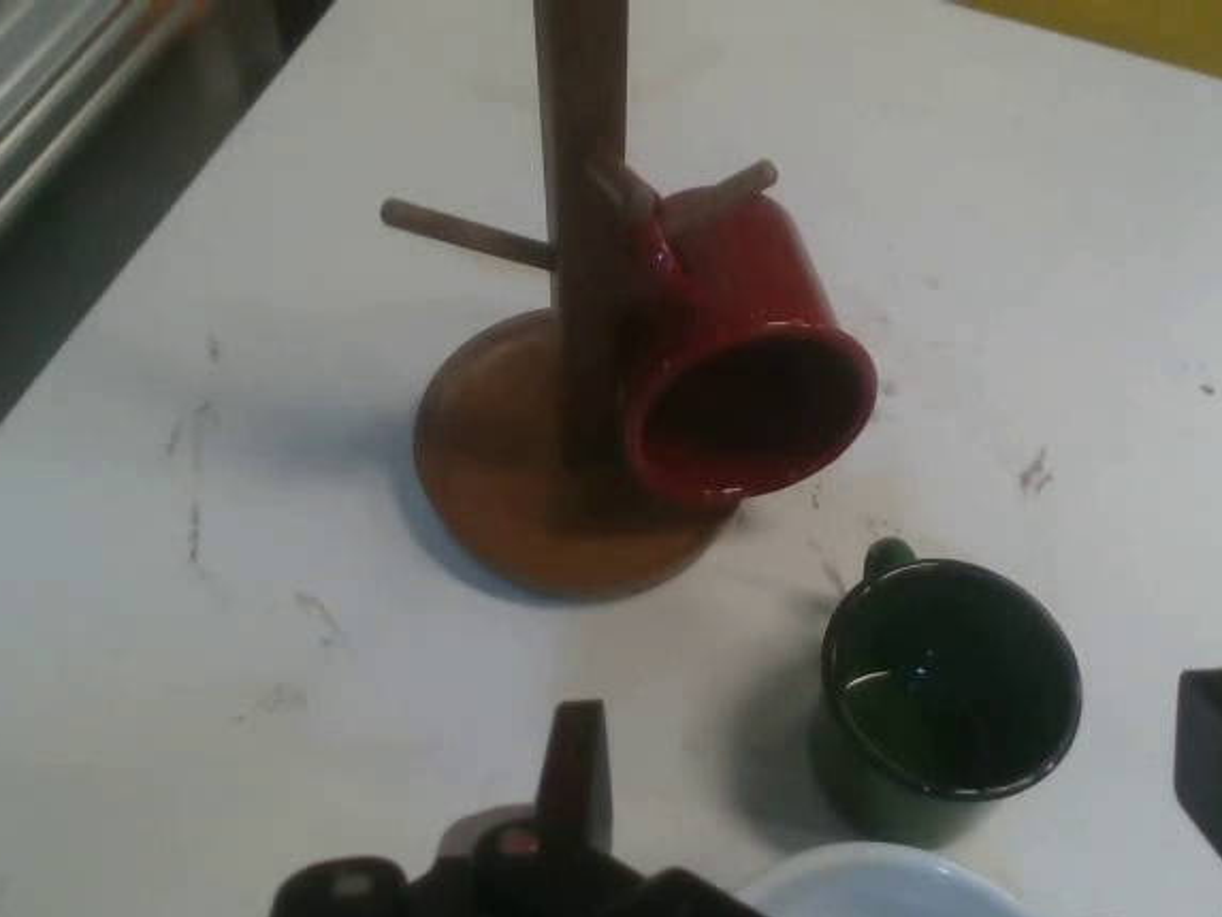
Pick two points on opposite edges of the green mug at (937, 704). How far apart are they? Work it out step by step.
Physical span: about 8.5 cm
Edges: (821, 666), (1067, 748)
Span in pixels = sqrt((1067 - 821)^2 + (748 - 666)^2) = 259 px
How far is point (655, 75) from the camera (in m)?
0.71
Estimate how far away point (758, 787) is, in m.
0.50
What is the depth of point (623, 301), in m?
0.47
